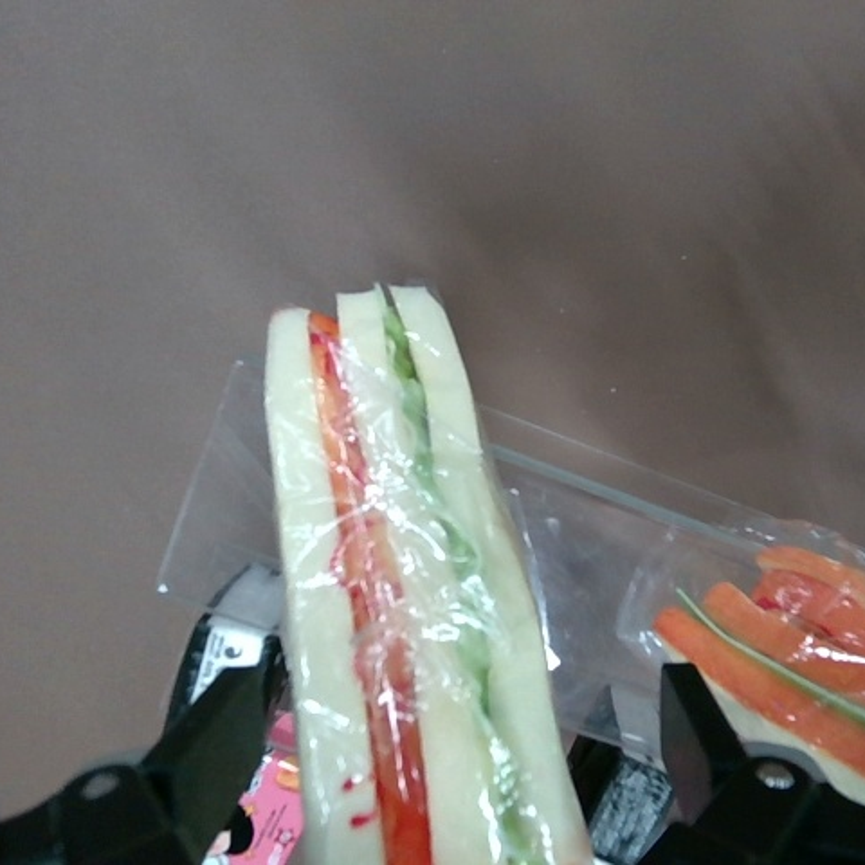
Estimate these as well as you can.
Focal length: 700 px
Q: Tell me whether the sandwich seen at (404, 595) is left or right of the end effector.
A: Confirmed: left.
